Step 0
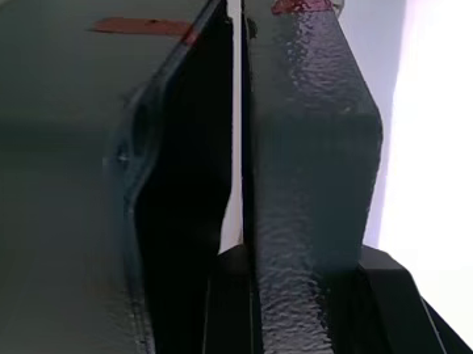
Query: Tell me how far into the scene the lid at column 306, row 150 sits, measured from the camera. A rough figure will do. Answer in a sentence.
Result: The distance from the camera to the lid at column 306, row 150 is 7 centimeters.
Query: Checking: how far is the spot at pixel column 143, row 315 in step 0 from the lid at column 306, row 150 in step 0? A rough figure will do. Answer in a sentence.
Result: The lid at column 306, row 150 in step 0 lies at a distance from the spot at pixel column 143, row 315 in step 0 of about 4 centimeters.
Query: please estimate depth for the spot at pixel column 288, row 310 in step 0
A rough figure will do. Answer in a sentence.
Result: Measured from the camera, the spot at pixel column 288, row 310 in step 0 is 8 centimeters away.
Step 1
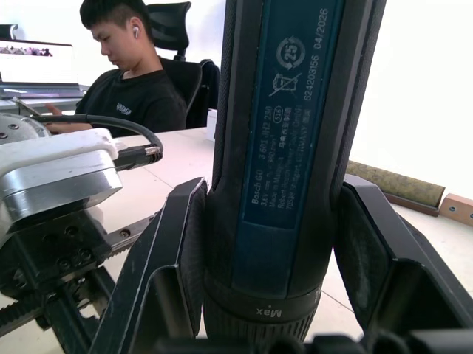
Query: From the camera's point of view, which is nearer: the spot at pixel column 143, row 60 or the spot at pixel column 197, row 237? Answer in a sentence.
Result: Looking at the spot at pixel column 143, row 60 and the spot at pixel column 197, row 237, the camera sits closer to the spot at pixel column 197, row 237.
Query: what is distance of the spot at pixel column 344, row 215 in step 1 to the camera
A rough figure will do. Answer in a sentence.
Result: Looking through the camera, the spot at pixel column 344, row 215 in step 1 is about 7 centimeters away.
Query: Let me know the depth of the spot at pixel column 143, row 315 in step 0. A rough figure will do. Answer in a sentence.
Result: Seen from the camera, the spot at pixel column 143, row 315 in step 0 lies at a depth of 8 centimeters.
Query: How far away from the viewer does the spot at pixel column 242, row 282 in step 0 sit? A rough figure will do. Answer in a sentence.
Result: From where the picture was taken, the spot at pixel column 242, row 282 in step 0 is about 8 centimeters away.
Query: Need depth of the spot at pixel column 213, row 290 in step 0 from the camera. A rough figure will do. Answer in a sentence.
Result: The distance from the camera to the spot at pixel column 213, row 290 in step 0 is 8 centimeters.
